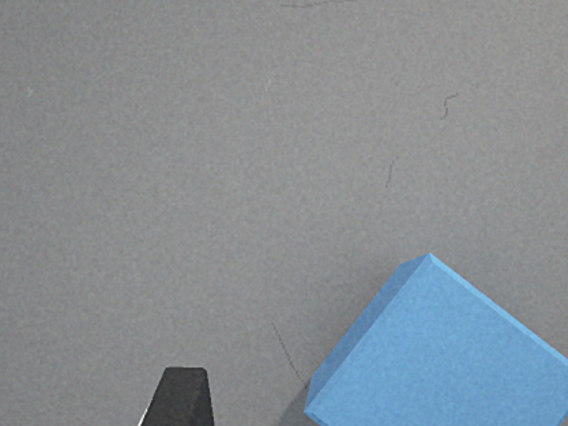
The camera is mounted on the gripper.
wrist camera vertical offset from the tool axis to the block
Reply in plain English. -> Looks like 0.4 in up.
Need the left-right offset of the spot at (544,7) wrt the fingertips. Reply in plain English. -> Roughly 1.8 in right for the spot at (544,7).
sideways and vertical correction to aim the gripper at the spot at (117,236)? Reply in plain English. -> 3.4 in left and 0.7 in up, roughly.
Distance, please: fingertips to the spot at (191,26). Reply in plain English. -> Around 5.1 in, I'd say.
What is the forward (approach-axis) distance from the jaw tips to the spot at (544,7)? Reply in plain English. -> Approximately 3.3 in.
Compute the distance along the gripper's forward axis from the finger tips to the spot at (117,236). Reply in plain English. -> Estimated 2.0 in.
